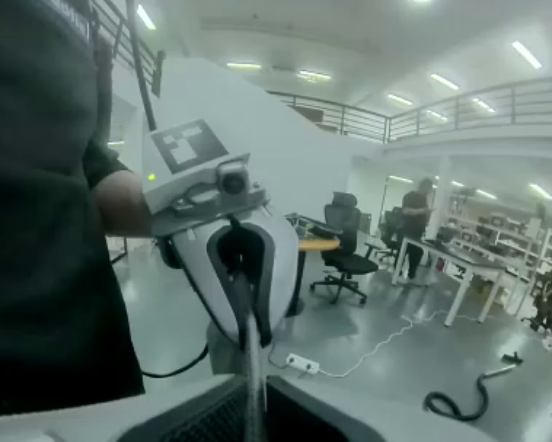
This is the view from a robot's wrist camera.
What's the camera's distance to pixel column 213, row 87, in metres?
3.34 m
Answer this for the image: pixel column 315, row 262 closer to the camera than pixel column 356, row 121?
yes
What is the depth value of pixel column 340, row 372, in metres?
1.06 m
Calculate the distance from pixel column 315, row 262 to pixel column 453, row 215. Measure in metres.
2.61 m
what is distance of pixel column 453, row 215 to the camera
Measure in metres.
3.25 m
Say the depth of pixel column 265, row 135. Measure in metres.
3.58 m
What's the distance between pixel column 265, row 135 and pixel column 389, row 119, in metres?
3.66 m
